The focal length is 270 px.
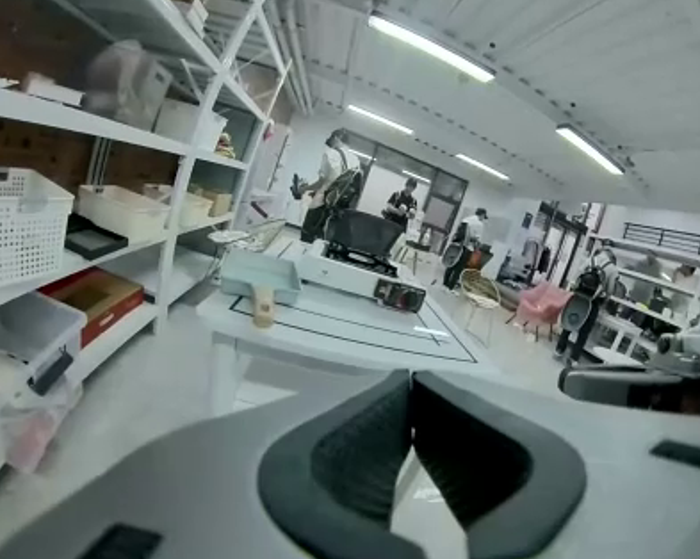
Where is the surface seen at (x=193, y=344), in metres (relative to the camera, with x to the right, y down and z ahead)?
(-0.906, 0.382, 1.513)

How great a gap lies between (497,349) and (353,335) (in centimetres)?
285.1

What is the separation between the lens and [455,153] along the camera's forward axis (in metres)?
4.248

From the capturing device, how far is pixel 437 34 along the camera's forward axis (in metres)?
1.942

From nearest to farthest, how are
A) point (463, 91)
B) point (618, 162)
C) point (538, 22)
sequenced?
point (538, 22) < point (618, 162) < point (463, 91)

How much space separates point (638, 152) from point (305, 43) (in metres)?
4.875

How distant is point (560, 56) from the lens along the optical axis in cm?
141.9

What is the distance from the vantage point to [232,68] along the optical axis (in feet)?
4.385

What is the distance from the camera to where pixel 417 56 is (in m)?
2.517

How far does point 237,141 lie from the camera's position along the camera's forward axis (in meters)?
2.150

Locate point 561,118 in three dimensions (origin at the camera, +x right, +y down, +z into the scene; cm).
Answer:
(242.6, -188.8, 217.2)

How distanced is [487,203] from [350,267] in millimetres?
4665

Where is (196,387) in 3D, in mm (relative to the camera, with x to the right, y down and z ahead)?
(-748, 523, 1250)

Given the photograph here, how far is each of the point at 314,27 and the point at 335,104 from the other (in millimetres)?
1849

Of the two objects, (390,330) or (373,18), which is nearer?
(390,330)

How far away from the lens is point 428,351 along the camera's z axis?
55.2 cm

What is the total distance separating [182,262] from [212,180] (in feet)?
2.416

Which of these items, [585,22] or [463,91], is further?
[463,91]

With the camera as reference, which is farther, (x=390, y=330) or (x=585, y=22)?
(x=585, y=22)

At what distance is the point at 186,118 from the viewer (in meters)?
1.240

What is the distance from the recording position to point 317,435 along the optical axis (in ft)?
0.230

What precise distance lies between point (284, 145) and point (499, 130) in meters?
3.773

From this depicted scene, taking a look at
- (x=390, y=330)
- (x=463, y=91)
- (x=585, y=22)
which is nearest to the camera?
(x=390, y=330)
